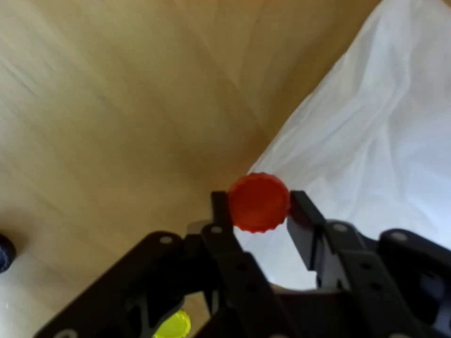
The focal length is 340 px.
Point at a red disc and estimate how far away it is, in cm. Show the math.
Position in the image: (257, 194)
Endpoints: (257, 173), (260, 232)
Size in pixels = sqrt((260 - 257)**2 + (232 - 173)**2) = 59 px
Physical size ~ 2.8 cm
Distance = focal length * physical size / size in pixels = 340 * 2.8 / 59 = 16.1 cm
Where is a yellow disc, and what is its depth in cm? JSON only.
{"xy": [178, 324], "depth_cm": 24.6}
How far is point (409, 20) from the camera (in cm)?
15.0
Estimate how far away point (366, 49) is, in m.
0.157
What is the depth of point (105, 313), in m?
0.086
